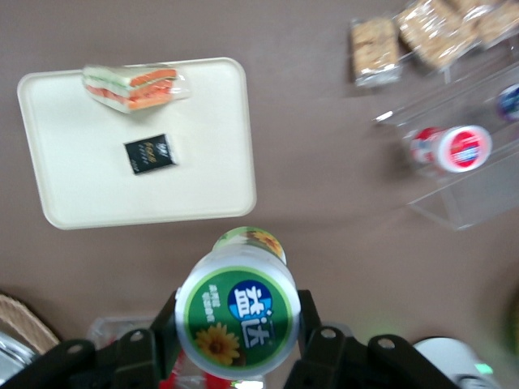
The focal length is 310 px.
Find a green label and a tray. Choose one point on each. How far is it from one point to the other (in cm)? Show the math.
Green label: pixel (238, 319), depth ≈ 12.7 cm
Tray: pixel (89, 186), depth ≈ 55.6 cm
Difference across the image ≈ 30.8 cm
Depth difference = 55.6 - 12.7 = 42.9 cm
Straight-line distance = sqrt(difference across the image^2 + depth difference^2) = sqrt(30.8^2 + 42.9^2) = 52.8 cm
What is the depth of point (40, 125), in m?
0.535
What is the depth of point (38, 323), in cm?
57.9
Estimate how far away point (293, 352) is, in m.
0.568
